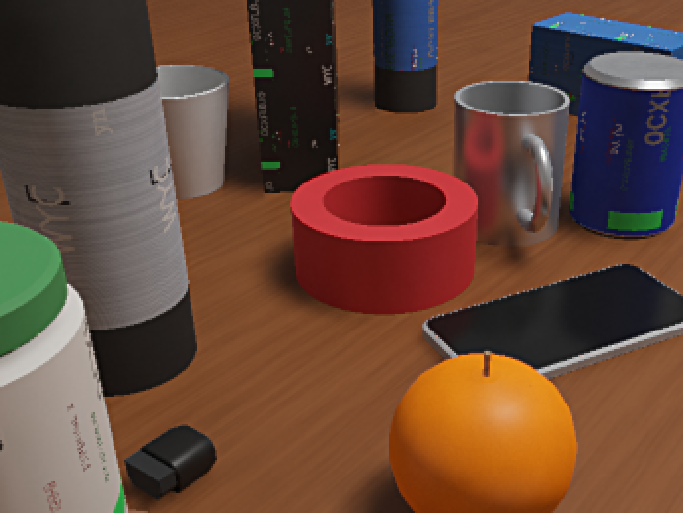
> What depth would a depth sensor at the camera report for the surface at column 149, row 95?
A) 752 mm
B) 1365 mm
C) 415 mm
C)
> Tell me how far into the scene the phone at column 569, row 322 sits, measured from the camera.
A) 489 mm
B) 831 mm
A)
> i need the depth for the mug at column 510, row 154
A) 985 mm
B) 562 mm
B)
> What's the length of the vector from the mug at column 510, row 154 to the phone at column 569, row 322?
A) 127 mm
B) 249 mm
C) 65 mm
A)
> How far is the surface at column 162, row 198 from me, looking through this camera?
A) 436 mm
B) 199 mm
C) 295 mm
A)
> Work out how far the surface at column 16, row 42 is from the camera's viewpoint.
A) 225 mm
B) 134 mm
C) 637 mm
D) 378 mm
D)
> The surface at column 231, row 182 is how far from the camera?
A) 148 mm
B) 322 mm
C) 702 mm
C)
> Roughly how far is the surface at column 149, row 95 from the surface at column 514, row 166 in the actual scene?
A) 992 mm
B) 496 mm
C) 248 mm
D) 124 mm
C)
